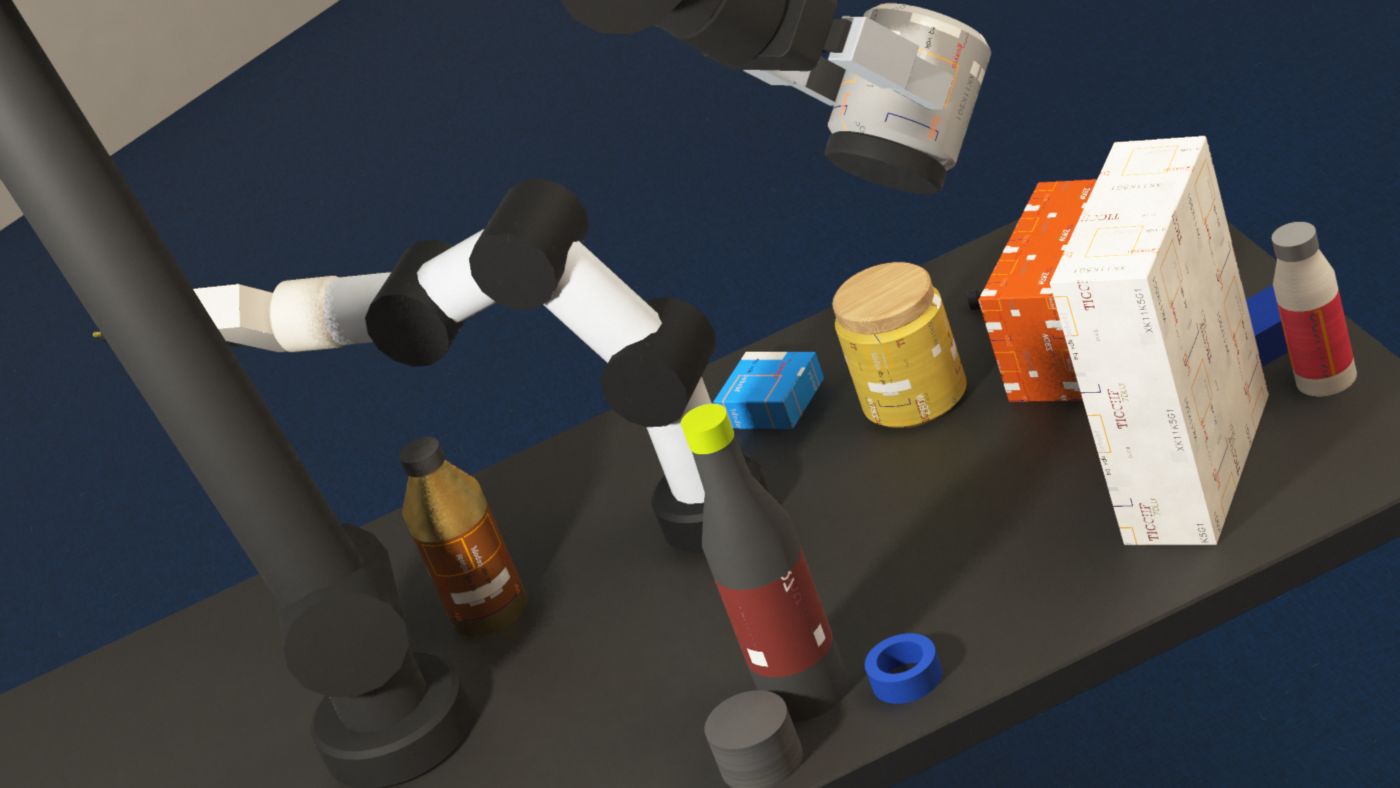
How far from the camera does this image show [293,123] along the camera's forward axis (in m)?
4.42

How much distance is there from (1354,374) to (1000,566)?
291 mm

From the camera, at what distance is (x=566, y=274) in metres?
1.99

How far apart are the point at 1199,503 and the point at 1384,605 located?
0.93m

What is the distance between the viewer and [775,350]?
89.93 inches

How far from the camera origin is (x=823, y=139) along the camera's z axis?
3.86m

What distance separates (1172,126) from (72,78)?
5.874 ft

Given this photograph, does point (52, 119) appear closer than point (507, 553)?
Yes

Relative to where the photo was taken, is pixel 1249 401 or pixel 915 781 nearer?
pixel 1249 401

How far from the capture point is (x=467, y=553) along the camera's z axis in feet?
6.72

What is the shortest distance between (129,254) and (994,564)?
0.62 meters

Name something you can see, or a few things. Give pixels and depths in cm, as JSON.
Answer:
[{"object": "jar", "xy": [898, 345], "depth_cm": 209.2}, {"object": "box", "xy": [770, 389], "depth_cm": 219.0}]

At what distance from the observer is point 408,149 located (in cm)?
422.6

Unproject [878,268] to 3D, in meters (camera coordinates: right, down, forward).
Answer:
(0.133, -0.094, 2.138)

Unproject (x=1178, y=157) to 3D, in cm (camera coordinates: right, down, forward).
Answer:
(31.8, -15.7, 190.9)

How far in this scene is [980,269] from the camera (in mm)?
2290

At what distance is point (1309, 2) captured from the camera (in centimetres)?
376.4

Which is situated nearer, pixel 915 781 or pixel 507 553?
pixel 507 553
